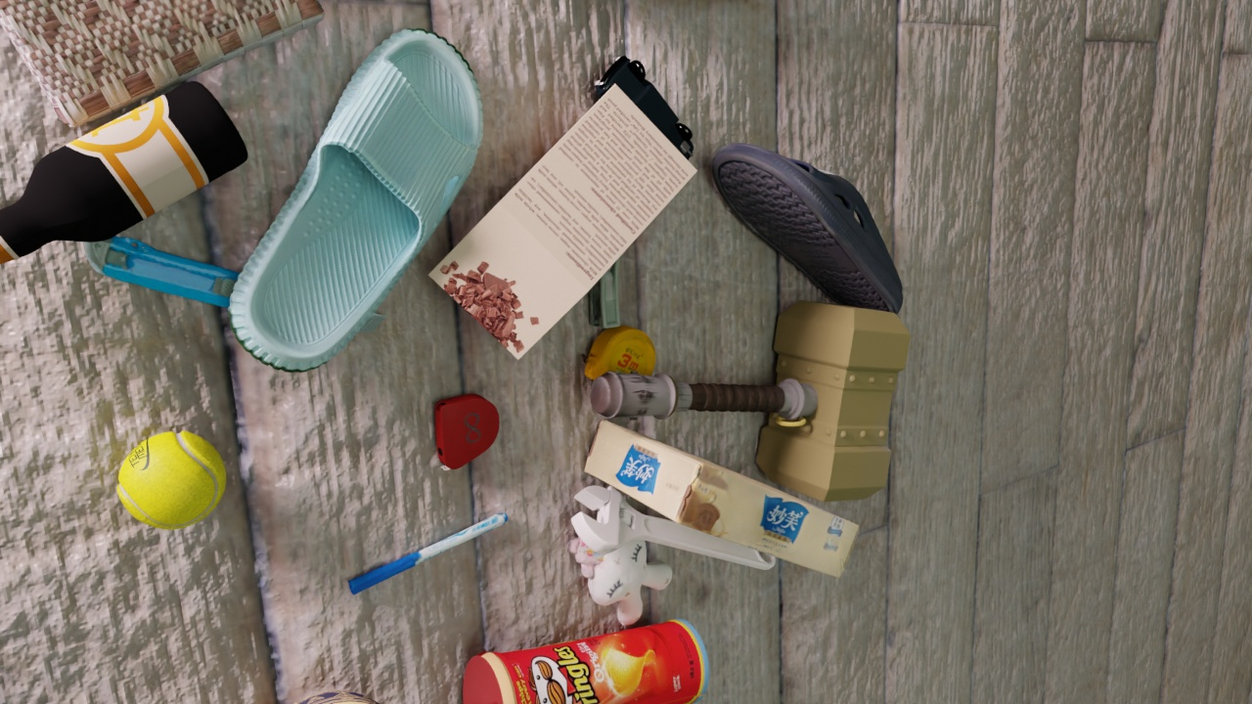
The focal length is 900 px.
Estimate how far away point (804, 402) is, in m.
0.789
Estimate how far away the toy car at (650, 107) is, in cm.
77.8
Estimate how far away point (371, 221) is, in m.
0.608
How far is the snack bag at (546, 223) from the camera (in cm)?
71.6
